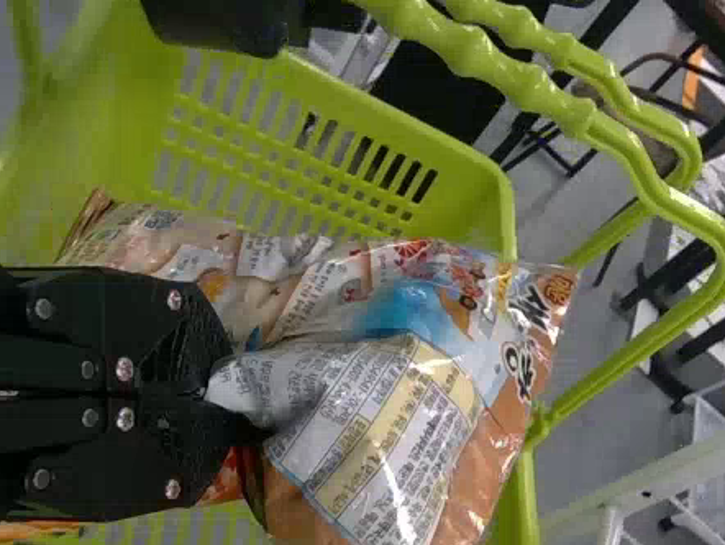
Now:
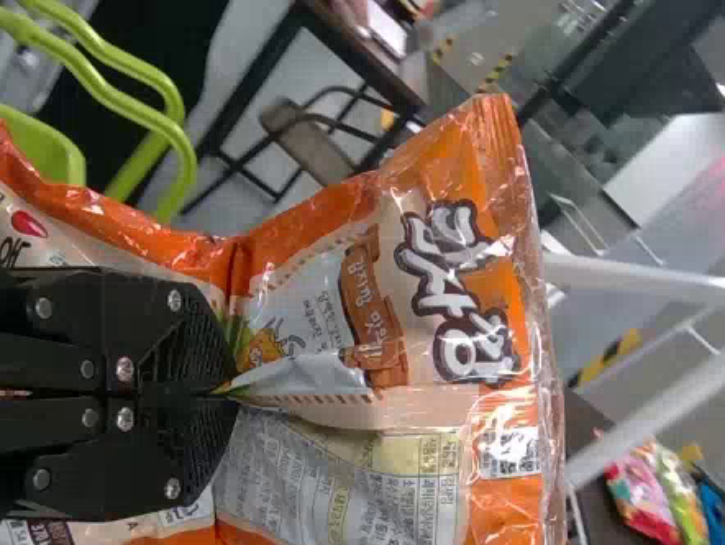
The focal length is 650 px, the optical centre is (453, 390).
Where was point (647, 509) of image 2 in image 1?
out of view
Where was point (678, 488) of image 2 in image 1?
out of view
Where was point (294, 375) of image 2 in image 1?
moved
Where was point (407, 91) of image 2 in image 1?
out of view
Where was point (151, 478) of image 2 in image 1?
on the gripper
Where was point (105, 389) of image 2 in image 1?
on the gripper
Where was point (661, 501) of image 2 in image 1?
out of view
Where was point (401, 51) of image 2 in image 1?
out of view
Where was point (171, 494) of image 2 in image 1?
on the gripper
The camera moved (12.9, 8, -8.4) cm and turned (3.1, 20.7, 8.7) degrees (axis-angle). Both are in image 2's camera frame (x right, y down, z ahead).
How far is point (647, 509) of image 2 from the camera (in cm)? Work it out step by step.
In image 1: out of view, so can't triangulate
Depth by eye: about 122.7 cm
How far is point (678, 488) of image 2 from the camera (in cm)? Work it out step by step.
In image 1: out of view, so can't triangulate
Depth by eye: about 133.2 cm
